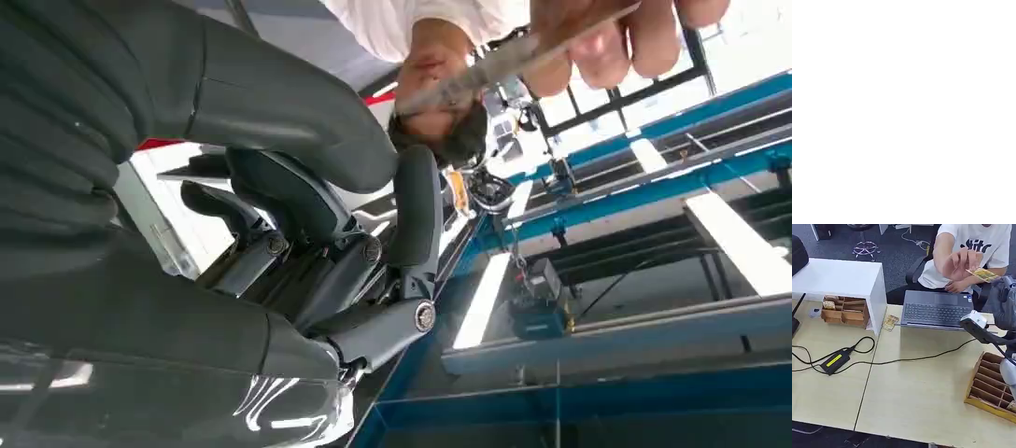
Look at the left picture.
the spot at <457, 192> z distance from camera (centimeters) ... 213
